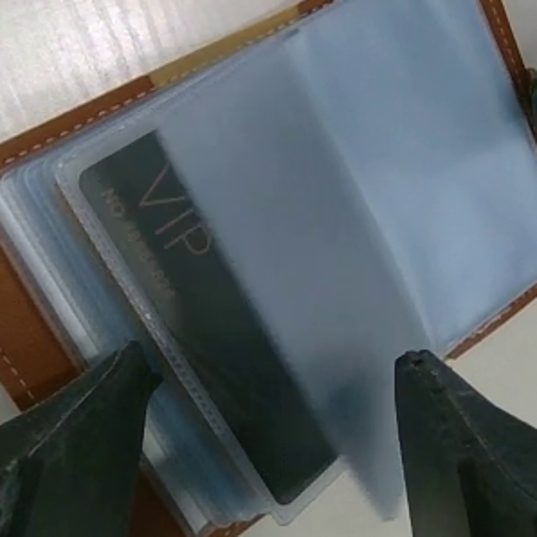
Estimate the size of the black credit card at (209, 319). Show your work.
True size ≈ 8.4 cm
Edges: (113, 155), (306, 485)
Apparent size = √((306 - 113)² + (485 - 155)²) = 382 px
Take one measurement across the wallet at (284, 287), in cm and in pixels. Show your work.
True size ≈ 12.5 cm
Edges: (178, 61), (390, 513)
Apparent size = √((390 - 178)² + (513 - 61)²) = 499 px
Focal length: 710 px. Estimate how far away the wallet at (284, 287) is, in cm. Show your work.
Depth = focal length × true size / apparent size = 710 × 12.5 / 499 = 17.8 cm
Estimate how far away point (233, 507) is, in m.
0.158
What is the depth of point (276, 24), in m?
0.169
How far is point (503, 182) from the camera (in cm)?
19.2
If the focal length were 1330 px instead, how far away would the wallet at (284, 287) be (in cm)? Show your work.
Depth = focal length × true size / apparent size = 1330 × 12.5 / 499 = 33.3 cm
